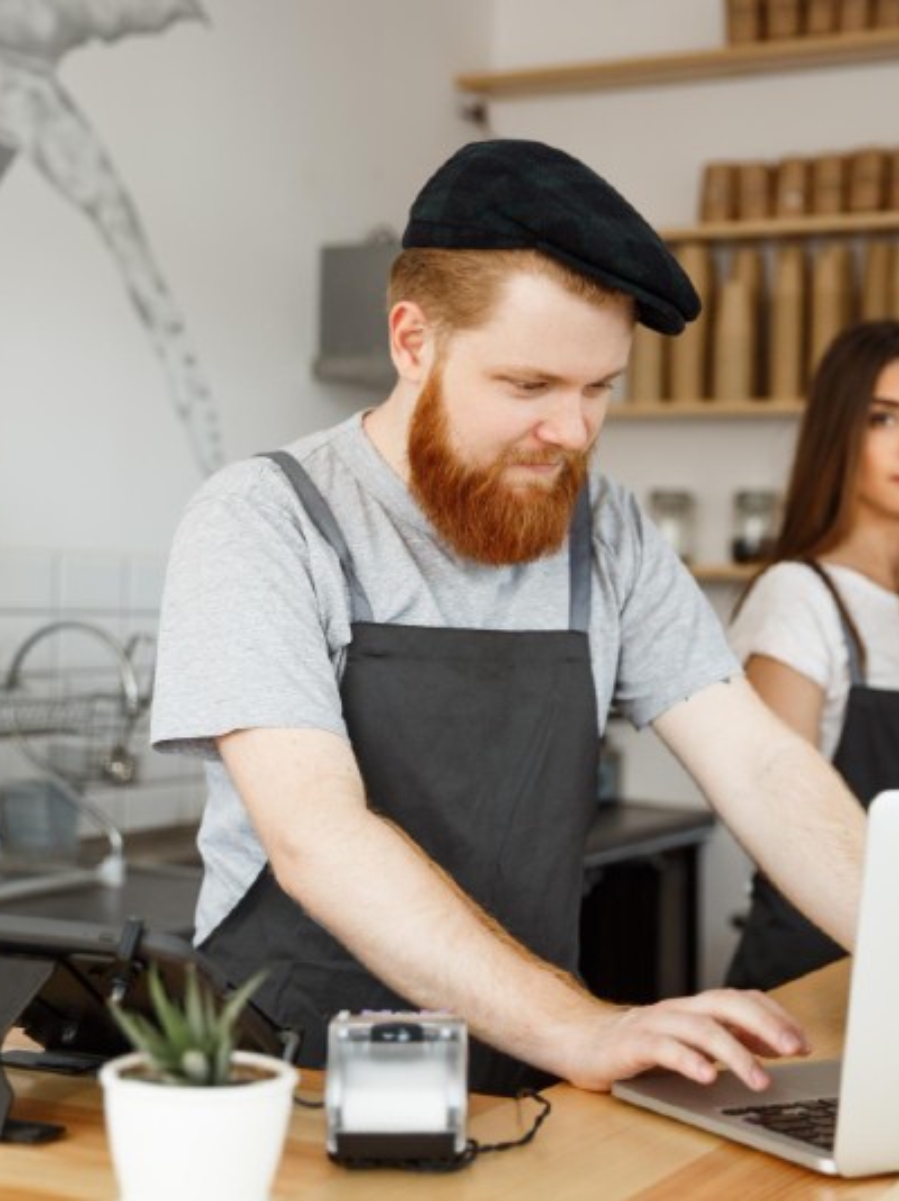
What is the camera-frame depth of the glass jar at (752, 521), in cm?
470.7
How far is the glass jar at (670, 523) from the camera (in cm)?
483.6
